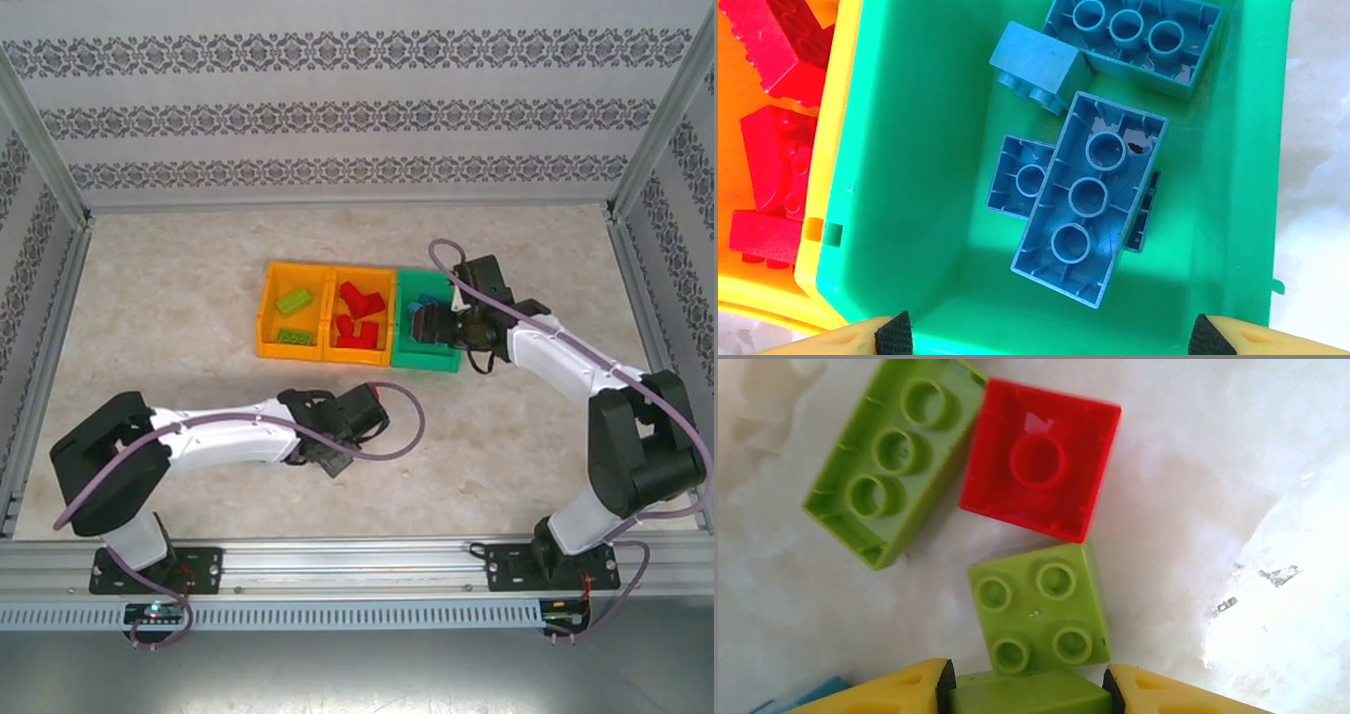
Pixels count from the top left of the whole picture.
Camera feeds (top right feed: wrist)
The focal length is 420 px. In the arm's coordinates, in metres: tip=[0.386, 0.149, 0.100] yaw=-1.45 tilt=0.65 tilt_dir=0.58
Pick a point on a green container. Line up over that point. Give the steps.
Green container: at (866, 132)
Spot straight below the gripper: (1092, 304)
Error right in the image ≈ -0.063 m
Error up in the image ≈ 0.054 m
Image right, in the arm's axes = (cos(yaw), sin(yaw)) = (cos(-1.45), sin(-1.45)) = (0.121, -0.993)
Image up, in the arm's axes = (-sin(yaw), cos(yaw)) = (0.993, 0.121)
Move = error right × image right + error up × image up = -0.063 × (0.121, -0.993) + 0.054 × (0.993, 0.121) = (0.046, 0.069) m
Goal = tip + move = (0.386, 0.149) + (0.046, 0.069) = (0.432, 0.218) m
Distance to move = √(0.046² + 0.069²) = 0.083 m
Lined up before moving (within 0.02 m)? 0.083 ≥ 0.02, so no
